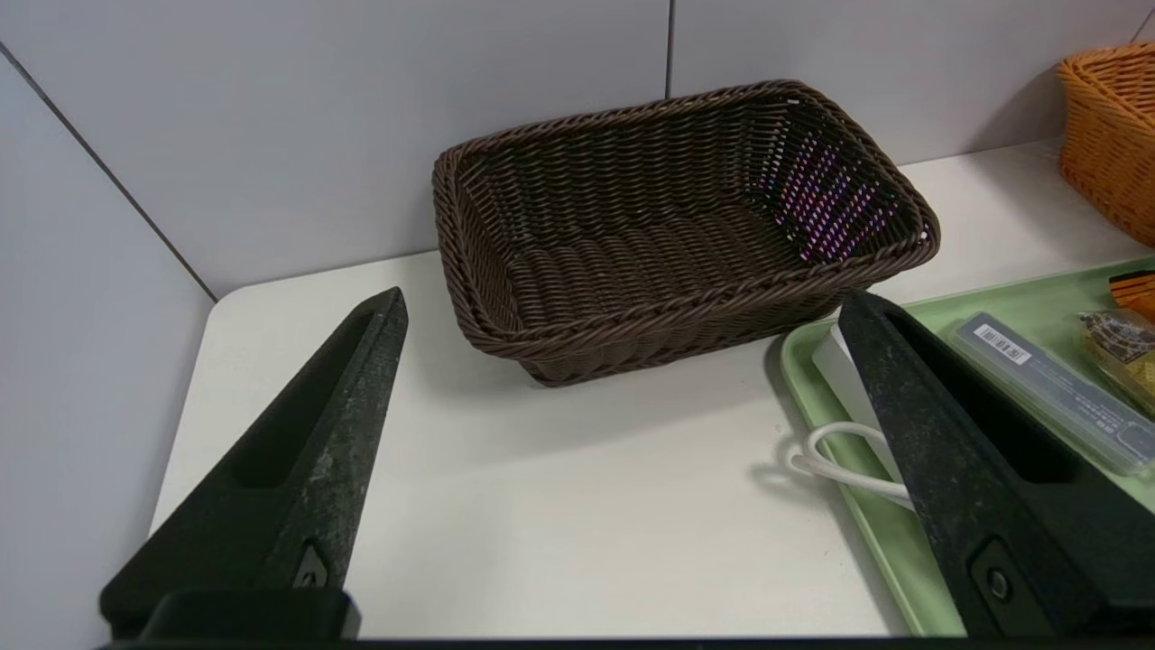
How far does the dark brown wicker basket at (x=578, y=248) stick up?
0.11 m
